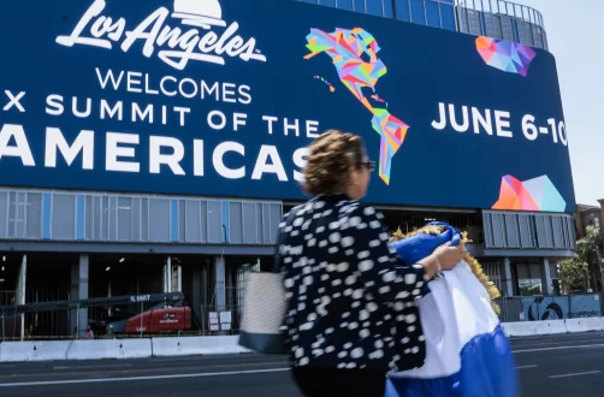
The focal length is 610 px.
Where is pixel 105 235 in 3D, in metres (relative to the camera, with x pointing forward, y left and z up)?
(33.44, 10.96, -2.04)

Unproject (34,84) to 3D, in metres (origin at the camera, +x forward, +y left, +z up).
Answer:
(33.07, 14.83, 6.31)

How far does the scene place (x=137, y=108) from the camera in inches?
1386

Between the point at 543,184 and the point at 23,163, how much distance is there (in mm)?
37644

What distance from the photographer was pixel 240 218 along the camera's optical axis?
3748 centimetres

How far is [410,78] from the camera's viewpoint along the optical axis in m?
44.2

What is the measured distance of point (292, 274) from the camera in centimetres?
273

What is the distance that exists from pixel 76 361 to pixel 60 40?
72.8 feet

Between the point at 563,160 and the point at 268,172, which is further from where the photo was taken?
the point at 563,160

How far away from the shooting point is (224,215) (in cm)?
3688

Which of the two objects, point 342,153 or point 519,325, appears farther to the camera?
point 519,325

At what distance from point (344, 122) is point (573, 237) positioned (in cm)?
2265

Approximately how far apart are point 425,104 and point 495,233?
1088 centimetres

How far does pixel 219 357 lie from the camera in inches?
774

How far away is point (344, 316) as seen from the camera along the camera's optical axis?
2.54 m

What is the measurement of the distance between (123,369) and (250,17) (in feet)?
97.4

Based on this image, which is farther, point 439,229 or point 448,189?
point 448,189

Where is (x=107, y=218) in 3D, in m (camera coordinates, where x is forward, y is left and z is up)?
(33.65, 10.88, -1.11)

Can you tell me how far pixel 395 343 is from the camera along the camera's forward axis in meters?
2.58

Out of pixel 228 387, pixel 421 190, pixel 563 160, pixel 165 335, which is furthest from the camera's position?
pixel 563 160

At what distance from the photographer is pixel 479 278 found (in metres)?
3.48

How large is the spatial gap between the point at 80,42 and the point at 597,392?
32550mm

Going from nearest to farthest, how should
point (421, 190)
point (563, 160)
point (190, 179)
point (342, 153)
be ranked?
point (342, 153)
point (190, 179)
point (421, 190)
point (563, 160)
